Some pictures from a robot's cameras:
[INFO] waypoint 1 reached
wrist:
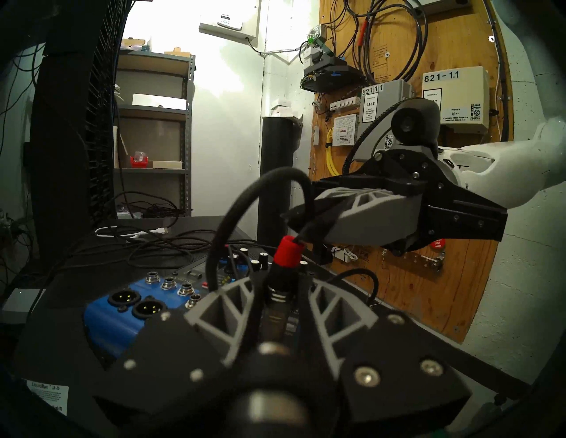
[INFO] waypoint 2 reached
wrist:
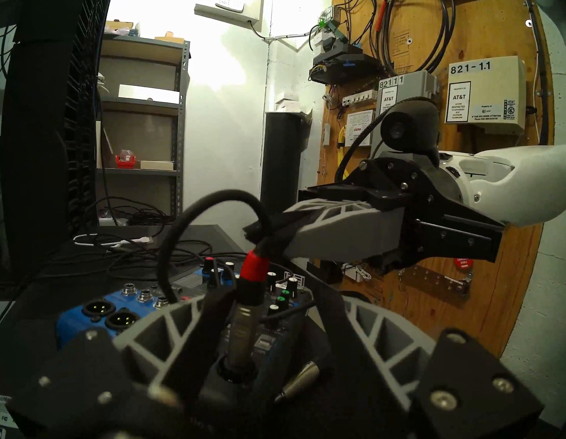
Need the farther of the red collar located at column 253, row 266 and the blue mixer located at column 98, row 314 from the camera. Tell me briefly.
Farther: the blue mixer
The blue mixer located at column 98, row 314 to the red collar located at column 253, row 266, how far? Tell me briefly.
Estimated: 12 centimetres.
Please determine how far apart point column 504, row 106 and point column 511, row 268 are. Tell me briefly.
approx 52 centimetres
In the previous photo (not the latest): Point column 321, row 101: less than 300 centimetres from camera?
Yes.
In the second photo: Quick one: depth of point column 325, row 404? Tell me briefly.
Around 16 centimetres.
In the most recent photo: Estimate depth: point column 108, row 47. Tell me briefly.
About 120 centimetres from the camera.
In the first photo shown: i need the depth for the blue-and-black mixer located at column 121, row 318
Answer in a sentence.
It's about 12 centimetres away.
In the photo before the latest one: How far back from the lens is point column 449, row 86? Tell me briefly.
67 centimetres from the camera.
